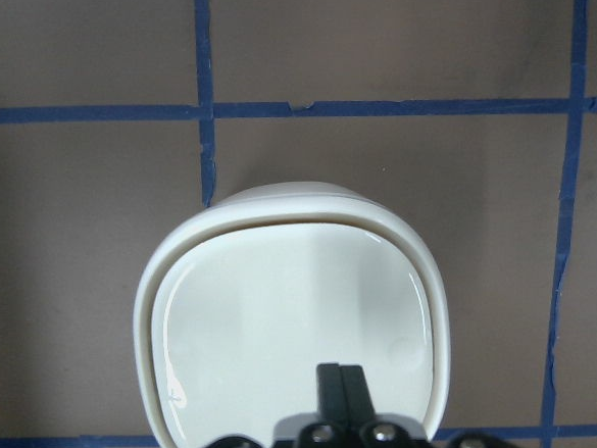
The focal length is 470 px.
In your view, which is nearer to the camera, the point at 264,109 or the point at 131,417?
the point at 264,109

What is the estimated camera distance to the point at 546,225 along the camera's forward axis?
12.11 inches

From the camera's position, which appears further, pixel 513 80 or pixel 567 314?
pixel 567 314

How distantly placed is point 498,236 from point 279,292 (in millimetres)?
190

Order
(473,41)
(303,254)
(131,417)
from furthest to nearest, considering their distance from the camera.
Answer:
(131,417) > (473,41) > (303,254)

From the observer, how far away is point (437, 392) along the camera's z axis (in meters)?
0.19

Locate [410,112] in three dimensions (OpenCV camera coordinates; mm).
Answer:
(71, -70, 295)

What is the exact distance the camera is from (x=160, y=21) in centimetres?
28.7

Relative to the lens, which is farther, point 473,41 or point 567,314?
point 567,314

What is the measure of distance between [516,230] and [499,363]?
9.5 cm

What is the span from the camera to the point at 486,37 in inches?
11.30

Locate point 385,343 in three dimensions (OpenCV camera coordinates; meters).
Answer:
(0.034, 0.047, 0.187)

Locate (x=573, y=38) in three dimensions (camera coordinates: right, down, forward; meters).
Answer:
(0.170, -0.115, 0.287)

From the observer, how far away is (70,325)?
12.91 inches

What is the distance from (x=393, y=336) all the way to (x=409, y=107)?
0.16 metres

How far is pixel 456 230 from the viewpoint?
0.31m

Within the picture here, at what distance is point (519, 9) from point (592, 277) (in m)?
0.18

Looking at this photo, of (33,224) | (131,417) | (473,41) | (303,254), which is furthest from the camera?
(131,417)

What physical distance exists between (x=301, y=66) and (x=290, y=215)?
0.487ft

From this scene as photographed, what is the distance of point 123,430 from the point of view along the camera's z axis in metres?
0.34

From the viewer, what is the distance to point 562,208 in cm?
30.6

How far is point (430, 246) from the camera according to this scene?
1.020 feet
